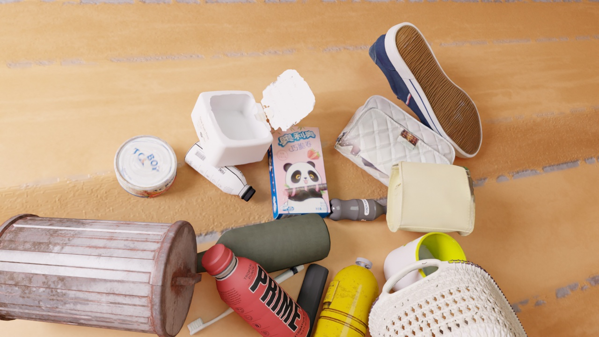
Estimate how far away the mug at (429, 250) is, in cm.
65.5
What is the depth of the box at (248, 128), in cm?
65.6
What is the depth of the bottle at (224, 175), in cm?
65.5
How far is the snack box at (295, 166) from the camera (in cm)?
69.8
